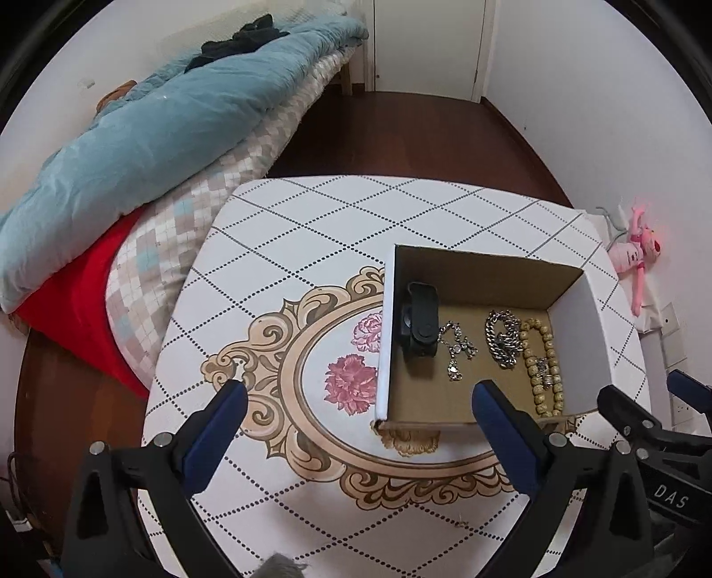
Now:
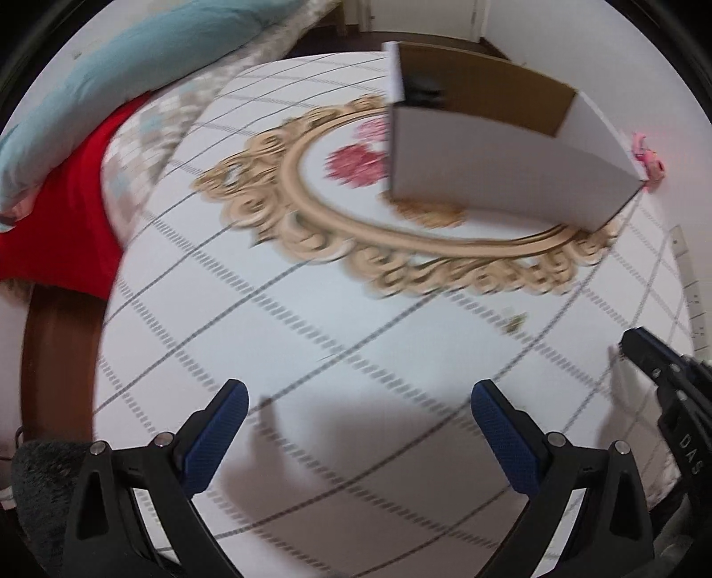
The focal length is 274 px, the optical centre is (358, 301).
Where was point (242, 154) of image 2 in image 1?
[245, 344]
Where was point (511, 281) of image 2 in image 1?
[467, 492]
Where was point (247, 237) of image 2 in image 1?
[260, 448]
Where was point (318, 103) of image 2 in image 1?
[316, 278]
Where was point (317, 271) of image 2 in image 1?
[318, 488]
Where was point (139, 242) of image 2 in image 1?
[158, 412]
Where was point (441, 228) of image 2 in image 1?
[417, 455]
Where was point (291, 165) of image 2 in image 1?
[292, 376]
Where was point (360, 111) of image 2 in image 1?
[359, 299]
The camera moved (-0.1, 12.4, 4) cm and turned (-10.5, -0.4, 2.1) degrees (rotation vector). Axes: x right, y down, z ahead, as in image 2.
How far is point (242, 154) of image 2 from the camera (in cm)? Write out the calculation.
Match in image 1: (245, 344)
Lens distortion: too large to triangulate
Depth ≈ 19.0 cm
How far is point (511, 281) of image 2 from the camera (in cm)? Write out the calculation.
Match in image 1: (467, 492)
Lens distortion: too large to triangulate
Depth ≈ 14.3 cm
